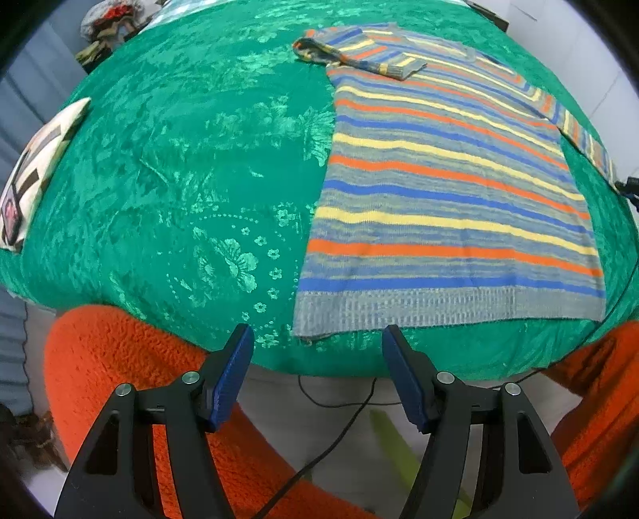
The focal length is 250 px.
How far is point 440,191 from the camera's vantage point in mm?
194

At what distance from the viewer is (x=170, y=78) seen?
11.51 inches

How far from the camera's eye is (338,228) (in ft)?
0.607

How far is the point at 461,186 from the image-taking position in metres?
0.194

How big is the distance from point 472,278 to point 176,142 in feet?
1.098

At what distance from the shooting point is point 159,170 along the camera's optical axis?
0.220 meters

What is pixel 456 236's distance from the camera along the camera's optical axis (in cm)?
18.1

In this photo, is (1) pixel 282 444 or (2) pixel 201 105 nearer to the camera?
(2) pixel 201 105

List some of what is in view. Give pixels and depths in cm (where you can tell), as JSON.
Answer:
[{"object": "patterned cushion", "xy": [36, 168]}, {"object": "striped knit sweater", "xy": [447, 192], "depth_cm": 19.3}, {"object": "green bedspread", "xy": [192, 180], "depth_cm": 21.1}, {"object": "black cable", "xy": [340, 435]}]

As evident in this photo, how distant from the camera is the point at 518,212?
0.608 feet

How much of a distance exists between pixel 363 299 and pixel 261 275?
7.7cm

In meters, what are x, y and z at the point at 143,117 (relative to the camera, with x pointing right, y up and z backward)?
(-0.270, 0.229, -0.261)

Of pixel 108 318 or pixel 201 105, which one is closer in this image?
pixel 108 318

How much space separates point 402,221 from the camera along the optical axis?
0.187 metres

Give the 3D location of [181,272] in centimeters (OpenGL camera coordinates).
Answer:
(-11.3, -0.6, -18.4)

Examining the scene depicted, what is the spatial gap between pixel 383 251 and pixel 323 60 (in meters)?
0.291

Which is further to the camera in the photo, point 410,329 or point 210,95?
point 210,95

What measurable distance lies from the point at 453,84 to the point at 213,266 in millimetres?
386
